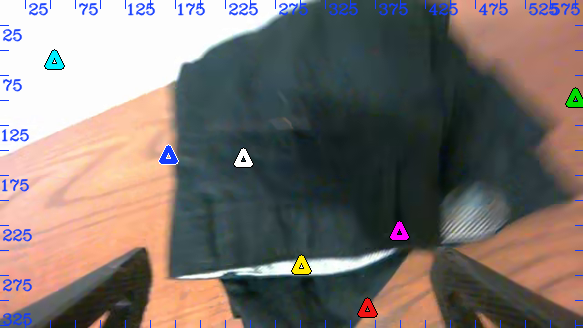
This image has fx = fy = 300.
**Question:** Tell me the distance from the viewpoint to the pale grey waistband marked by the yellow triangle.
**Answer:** 8.1 in.

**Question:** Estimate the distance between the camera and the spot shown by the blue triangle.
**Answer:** 12.5 in.

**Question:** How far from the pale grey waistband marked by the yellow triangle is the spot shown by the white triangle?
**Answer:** 3.5 in.

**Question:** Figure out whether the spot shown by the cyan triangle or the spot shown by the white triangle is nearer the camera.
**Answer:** The spot shown by the white triangle.

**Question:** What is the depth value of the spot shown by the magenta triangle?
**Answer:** 7.9 in.

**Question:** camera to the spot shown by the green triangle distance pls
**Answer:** 8.7 in.

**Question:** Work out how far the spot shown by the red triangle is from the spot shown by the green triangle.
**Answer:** 8.7 in.

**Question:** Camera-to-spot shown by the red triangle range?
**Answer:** 8.3 in.

